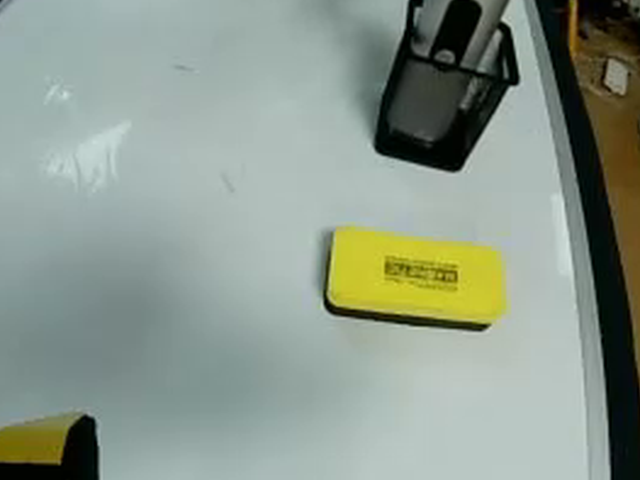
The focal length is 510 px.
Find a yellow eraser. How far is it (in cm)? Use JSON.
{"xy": [383, 276], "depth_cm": 29.8}
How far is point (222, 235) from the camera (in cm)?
31.6
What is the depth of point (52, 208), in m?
0.293
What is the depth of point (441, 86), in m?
0.330
